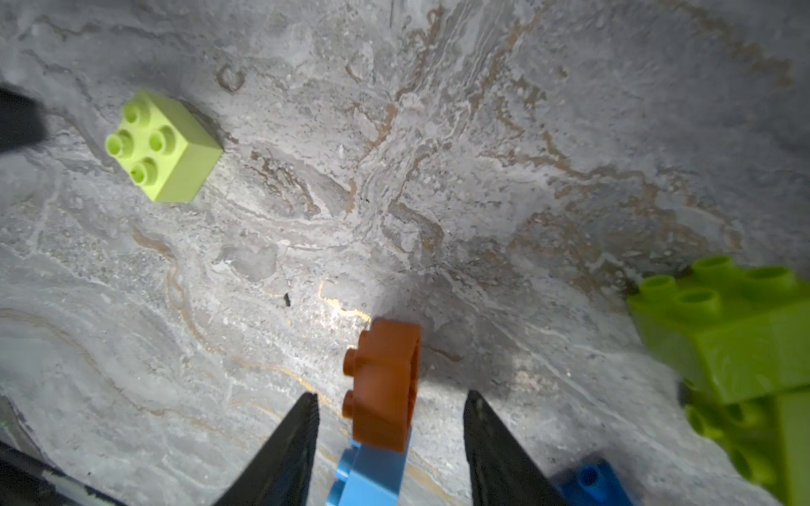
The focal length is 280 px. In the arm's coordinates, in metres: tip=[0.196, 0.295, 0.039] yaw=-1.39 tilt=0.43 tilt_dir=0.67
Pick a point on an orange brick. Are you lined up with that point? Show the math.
Orange brick: pixel (384, 385)
Spot straight below the gripper: (395, 406)
Gap right in the image ≈ -0.004 m
Gap up in the image ≈ 0.007 m
Image right, in the arm's axes = (cos(yaw), sin(yaw)) = (cos(-1.39), sin(-1.39)) = (0.180, -0.984)
Image up, in the arm's axes = (-sin(yaw), cos(yaw)) = (0.984, 0.180)
Move = gap right × image right + gap up × image up = -0.004 × (0.180, -0.984) + 0.007 × (0.984, 0.180) = (0.006, 0.005) m
Goal = tip + move = (0.196, 0.295) + (0.006, 0.005) = (0.202, 0.300) m
Distance to move = √(0.006² + 0.005²) = 0.008 m
Lined up (within 0.02 m)? 0.008 < 0.02, so yes
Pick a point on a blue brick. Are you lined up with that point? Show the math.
Blue brick: pixel (373, 477)
Spot straight below the gripper: (395, 406)
Gap right in the image ≈ -0.009 m
Gap up in the image ≈ -0.028 m
Image right, in the arm's axes = (cos(yaw), sin(yaw)) = (cos(-1.39), sin(-1.39)) = (0.180, -0.984)
Image up, in the arm's axes = (-sin(yaw), cos(yaw)) = (0.984, 0.180)
Move = gap right × image right + gap up × image up = -0.009 × (0.180, -0.984) + (-0.028) × (0.984, 0.180) = (-0.029, 0.004) m
Goal = tip + move = (0.196, 0.295) + (-0.029, 0.004) = (0.167, 0.299) m
Distance to move = √((-0.029)² + 0.004²) = 0.029 m
Lined up (within 0.02 m)? 0.029 ≥ 0.02, so no
